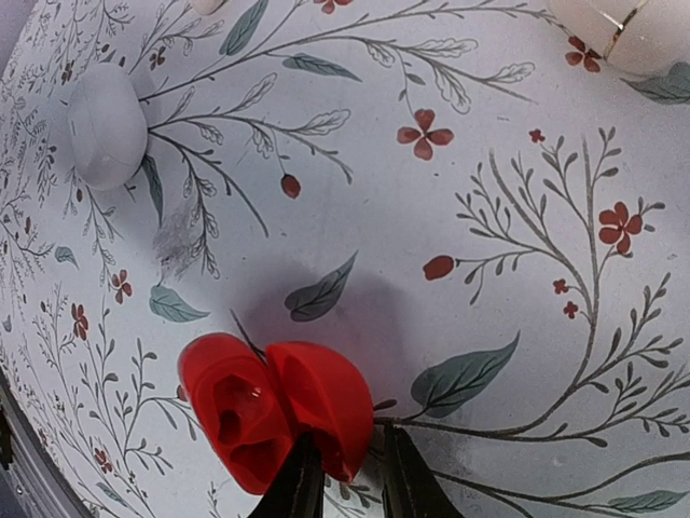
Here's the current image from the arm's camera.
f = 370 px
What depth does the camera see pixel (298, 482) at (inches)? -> I'd say 2.7 inches.
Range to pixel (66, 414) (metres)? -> About 0.160 metres from the camera.
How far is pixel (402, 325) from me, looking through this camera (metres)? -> 0.095 metres, roughly.
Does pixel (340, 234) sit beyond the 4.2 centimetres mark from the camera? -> yes
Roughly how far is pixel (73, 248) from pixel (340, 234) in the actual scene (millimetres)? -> Around 148 millimetres, point to point.
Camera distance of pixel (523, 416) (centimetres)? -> It's about 8.3 centimetres away.
